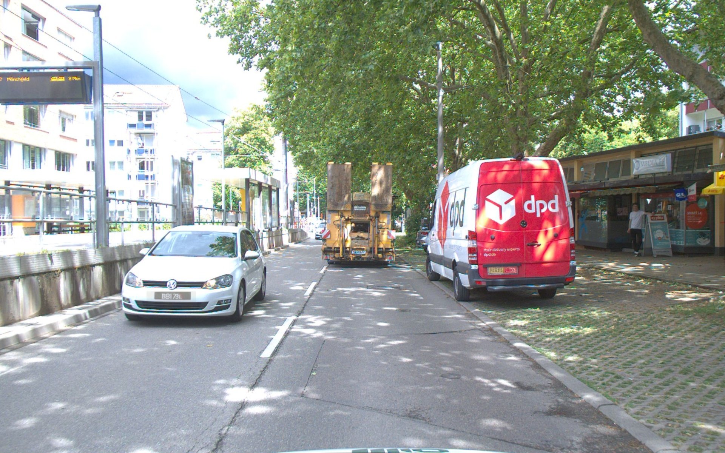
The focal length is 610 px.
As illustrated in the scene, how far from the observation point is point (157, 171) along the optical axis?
228 ft

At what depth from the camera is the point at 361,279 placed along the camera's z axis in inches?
673

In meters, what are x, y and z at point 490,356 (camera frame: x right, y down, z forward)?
(1.40, 1.47, 7.00)

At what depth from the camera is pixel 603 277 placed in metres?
15.6

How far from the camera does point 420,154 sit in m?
23.5

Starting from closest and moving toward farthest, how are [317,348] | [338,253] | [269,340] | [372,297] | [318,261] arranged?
[317,348] → [269,340] → [372,297] → [338,253] → [318,261]

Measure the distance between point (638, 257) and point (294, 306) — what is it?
13682mm

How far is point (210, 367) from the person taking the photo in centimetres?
651

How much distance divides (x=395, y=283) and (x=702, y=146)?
12.8m

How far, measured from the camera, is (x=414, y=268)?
68.8 feet

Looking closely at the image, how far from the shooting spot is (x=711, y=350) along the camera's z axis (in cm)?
702

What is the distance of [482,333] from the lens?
28.2 ft

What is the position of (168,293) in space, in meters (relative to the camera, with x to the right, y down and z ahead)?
(-3.05, 1.03, 9.30)

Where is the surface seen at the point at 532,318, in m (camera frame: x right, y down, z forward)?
(2.61, 1.44, 9.69)

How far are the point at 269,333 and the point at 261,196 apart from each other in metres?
22.2

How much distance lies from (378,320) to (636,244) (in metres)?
15.2

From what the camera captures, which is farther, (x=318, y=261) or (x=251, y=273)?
(x=318, y=261)

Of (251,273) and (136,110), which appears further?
(136,110)

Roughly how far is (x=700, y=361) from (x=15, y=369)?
7.12m

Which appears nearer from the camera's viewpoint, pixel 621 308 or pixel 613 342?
pixel 613 342

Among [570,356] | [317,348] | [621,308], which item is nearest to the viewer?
[570,356]

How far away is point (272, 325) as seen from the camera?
9190 mm

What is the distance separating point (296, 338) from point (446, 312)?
3400 mm
